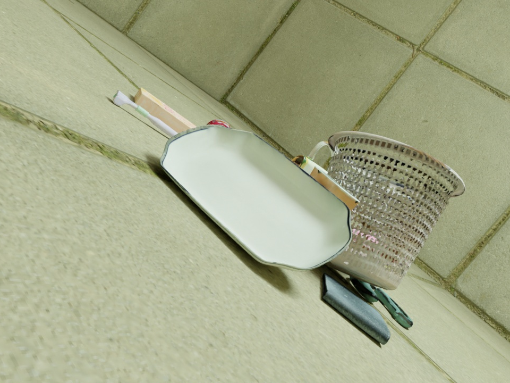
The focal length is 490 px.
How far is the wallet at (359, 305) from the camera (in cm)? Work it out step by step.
Edge pixels: (322, 284), (390, 336)
True size ≈ 11.4 cm
Size in the image = sqrt((390 - 322)^2 + (336 - 284)^2) = 86 px
Distance = focal length * true size / size in the image = 490 * 11.4 / 86 = 65.0 cm
